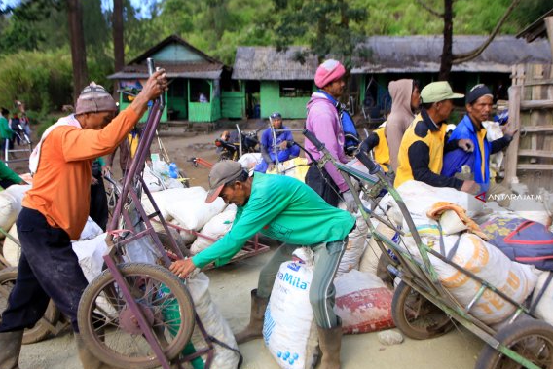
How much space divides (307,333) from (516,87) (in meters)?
4.77

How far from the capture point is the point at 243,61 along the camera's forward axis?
22.2 metres

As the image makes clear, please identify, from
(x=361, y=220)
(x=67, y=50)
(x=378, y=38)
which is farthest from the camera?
(x=67, y=50)

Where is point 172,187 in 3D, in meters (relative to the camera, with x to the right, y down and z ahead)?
(-1.53, 0.04, 7.04)

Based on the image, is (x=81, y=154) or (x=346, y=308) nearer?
(x=81, y=154)

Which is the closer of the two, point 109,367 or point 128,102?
point 109,367

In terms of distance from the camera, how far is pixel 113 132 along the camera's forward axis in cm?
237

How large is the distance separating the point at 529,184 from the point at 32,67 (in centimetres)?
2684

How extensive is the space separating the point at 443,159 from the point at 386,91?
18.5 meters

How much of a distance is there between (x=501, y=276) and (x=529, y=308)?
0.39 metres

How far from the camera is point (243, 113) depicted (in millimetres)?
23402

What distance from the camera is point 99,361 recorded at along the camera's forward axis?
2.88 m

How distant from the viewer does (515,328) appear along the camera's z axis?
2446mm

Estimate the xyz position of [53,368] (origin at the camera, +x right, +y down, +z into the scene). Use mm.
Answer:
(-1470, 1210, 3104)

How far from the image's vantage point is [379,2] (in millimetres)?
35920

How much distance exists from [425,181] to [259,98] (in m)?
22.1

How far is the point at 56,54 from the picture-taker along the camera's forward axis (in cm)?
3021

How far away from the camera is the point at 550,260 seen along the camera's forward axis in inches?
116

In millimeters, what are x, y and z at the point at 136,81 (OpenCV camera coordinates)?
(-6200, -4569, 21330)

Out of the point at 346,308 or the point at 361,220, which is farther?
the point at 361,220

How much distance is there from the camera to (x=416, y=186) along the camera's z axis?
3.19 m

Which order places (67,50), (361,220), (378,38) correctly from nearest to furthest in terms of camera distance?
(361,220), (378,38), (67,50)

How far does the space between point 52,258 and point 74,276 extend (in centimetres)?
16
